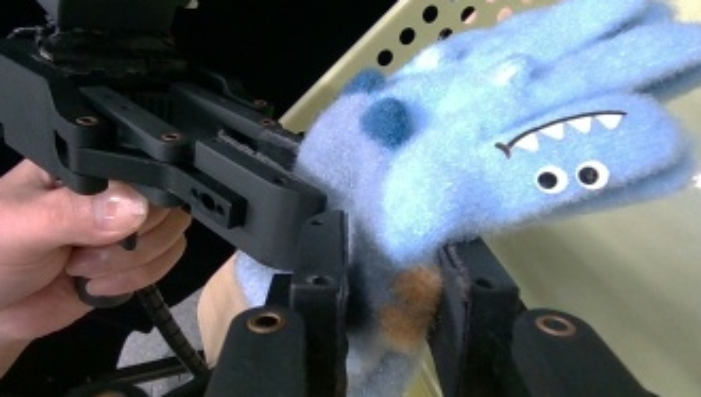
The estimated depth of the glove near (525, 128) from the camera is 3.9 in.
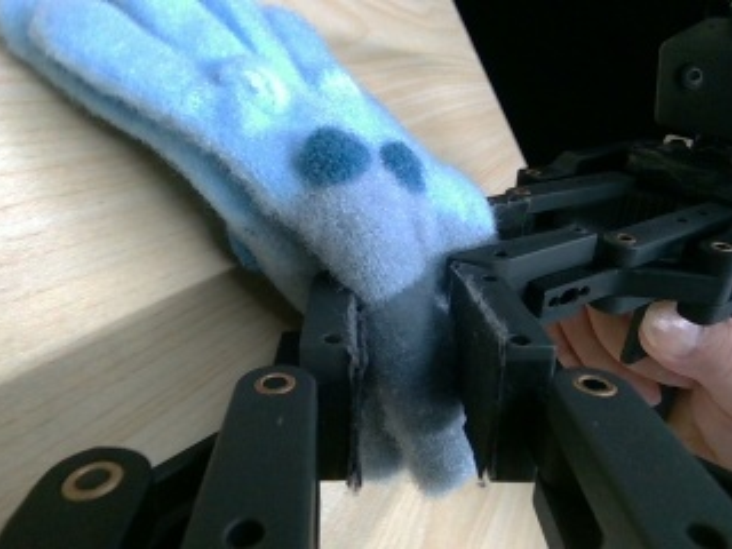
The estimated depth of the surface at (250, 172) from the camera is 3.0 in.
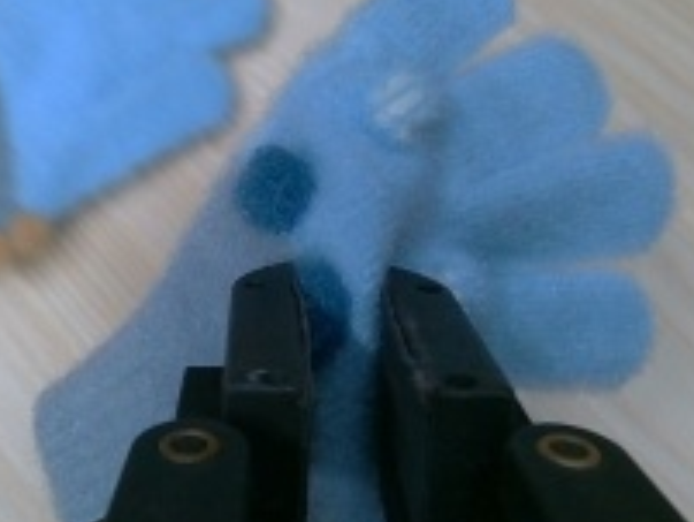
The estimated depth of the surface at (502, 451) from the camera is 2.9 in.
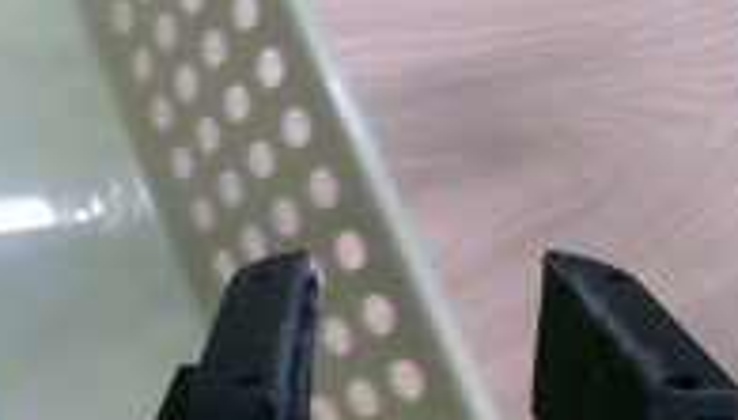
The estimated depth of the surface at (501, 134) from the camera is 13.2 in.
